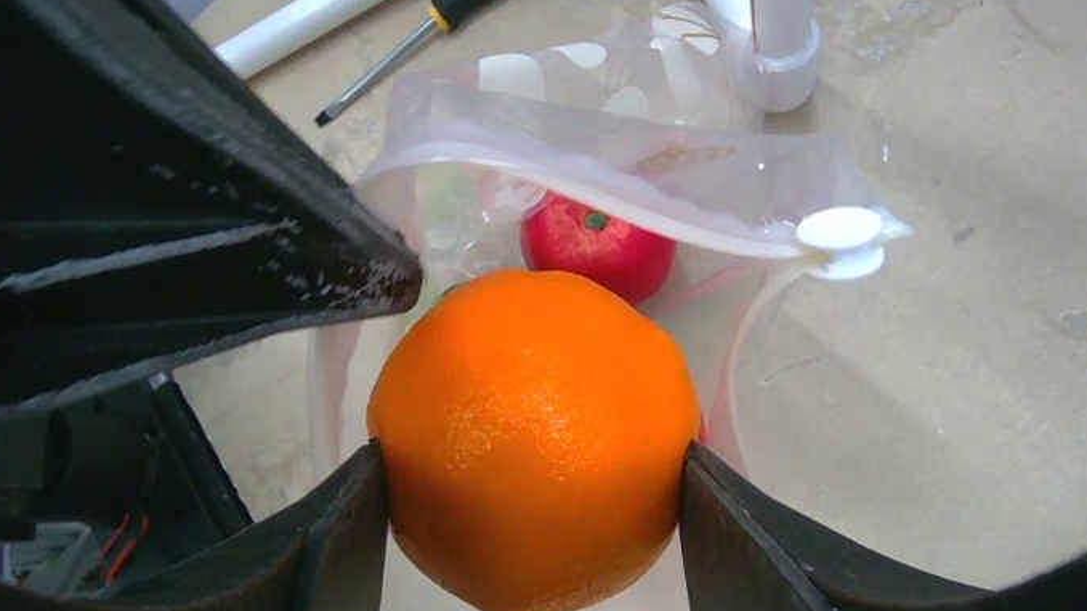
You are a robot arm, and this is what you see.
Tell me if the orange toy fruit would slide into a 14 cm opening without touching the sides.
yes
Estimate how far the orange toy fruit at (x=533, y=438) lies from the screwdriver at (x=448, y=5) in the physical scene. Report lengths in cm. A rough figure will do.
Around 37 cm, point to point.
